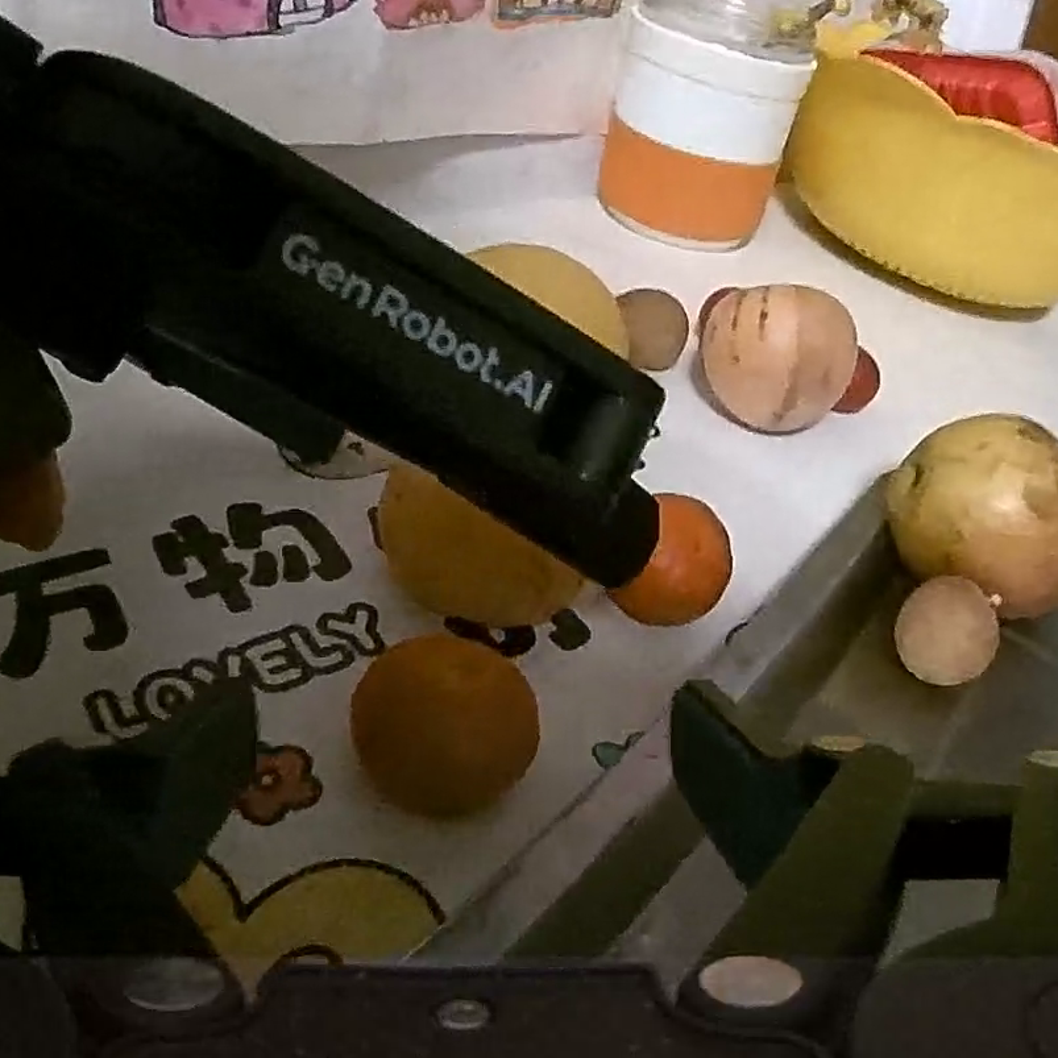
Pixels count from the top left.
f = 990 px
### The small orange @ (440,717) — how wide is it in reality in centimeters? Answer in a sentence.
I'd estimate 3.4 centimetres.

### I'd like the distance from the camera to the small orange @ (440,717). Answer in centimeters. Tell me briefly.
Somewhere near 16.7 centimetres.

